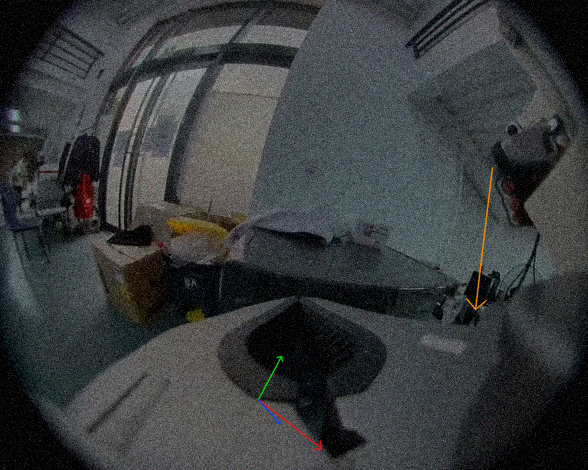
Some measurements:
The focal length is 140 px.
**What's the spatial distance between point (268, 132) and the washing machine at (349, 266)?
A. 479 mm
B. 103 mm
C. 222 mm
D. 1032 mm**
D. 1032 mm

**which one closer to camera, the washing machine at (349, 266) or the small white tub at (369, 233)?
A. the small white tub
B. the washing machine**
B. the washing machine

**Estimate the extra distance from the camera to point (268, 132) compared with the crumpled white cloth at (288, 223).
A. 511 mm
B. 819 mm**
A. 511 mm

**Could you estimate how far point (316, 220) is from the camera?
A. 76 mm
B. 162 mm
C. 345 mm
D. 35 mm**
C. 345 mm

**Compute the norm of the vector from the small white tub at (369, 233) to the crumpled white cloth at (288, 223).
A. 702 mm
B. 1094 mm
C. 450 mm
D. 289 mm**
D. 289 mm

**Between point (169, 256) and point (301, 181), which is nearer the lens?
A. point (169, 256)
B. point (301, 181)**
A. point (169, 256)

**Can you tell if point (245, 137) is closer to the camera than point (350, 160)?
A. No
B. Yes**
A. No

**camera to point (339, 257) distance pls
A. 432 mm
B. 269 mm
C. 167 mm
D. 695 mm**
B. 269 mm

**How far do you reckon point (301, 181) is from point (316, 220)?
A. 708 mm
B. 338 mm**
A. 708 mm

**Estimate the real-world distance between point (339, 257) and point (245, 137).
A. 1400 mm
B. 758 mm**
A. 1400 mm

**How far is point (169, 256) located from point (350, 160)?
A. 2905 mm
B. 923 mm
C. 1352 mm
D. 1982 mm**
C. 1352 mm

